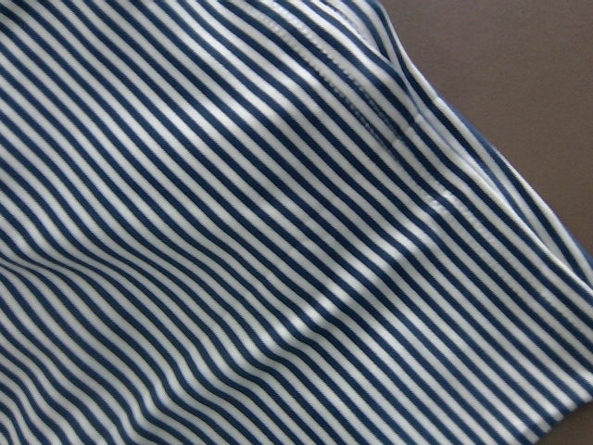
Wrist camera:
Prompt: I want to know how far the surface at [279, 397] is from the camera. Tell me briefly.
Response: Roughly 196mm.

Prompt: How far away does the surface at [172, 217] sit from the point where this was shot? Tell me briefly.
Response: About 185mm.

Prompt: From this vantage point, how far off is the surface at [579, 362]? Tell me briefly.
Response: It's 189mm away.

Prompt: Would you say the surface at [435, 104] lies more than 70mm from where the camera is? (yes/no)
Response: yes

Prompt: Compute the depth of the surface at [181, 227] in camera coordinates. Tell me briefly.
Response: It's 186mm away.

Prompt: What's the camera's distance to the surface at [420, 389]? Tell me briefly.
Response: 192mm, roughly.

